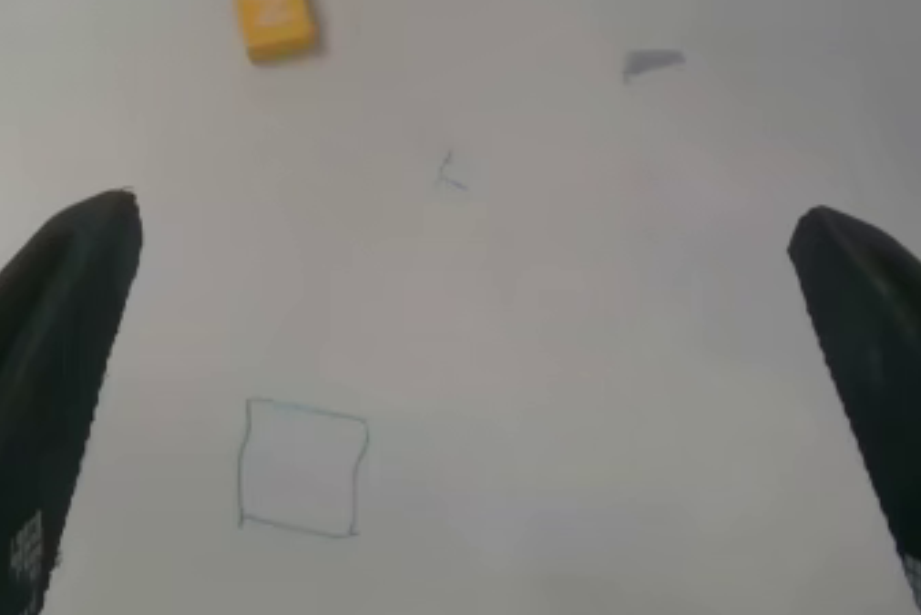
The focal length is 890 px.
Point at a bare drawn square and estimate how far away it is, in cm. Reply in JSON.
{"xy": [307, 444], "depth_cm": 35.8}
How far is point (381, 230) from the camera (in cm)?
37.7
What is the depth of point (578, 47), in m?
0.396
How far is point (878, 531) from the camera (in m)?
0.359
